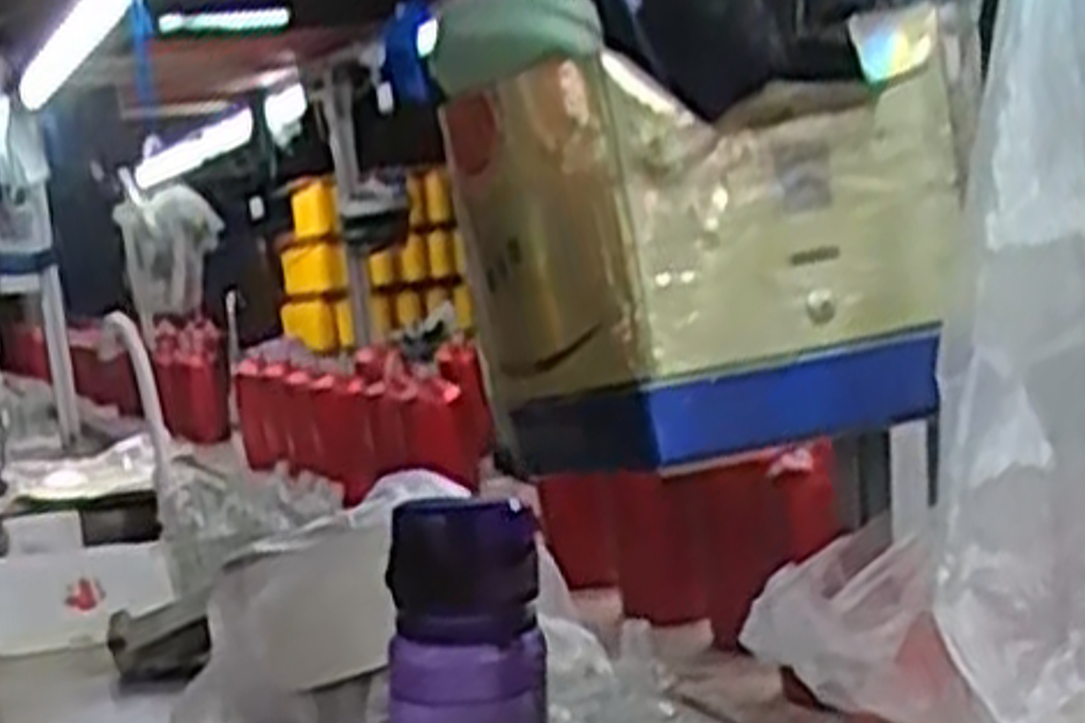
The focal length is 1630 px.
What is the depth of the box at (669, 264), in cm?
58.8
